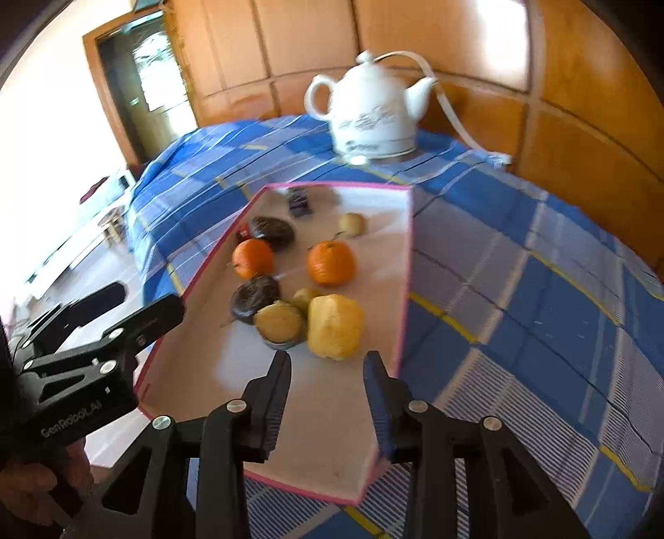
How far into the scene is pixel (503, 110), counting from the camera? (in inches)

Somewhere near 11.5 in.

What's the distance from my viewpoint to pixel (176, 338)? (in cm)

Its depth is about 20.1 cm.

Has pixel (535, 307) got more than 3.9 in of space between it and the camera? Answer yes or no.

Yes.

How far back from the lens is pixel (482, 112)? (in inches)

That's 12.9 in.

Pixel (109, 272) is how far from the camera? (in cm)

Around 131.1 cm.

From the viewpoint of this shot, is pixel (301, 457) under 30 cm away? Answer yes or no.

Yes.

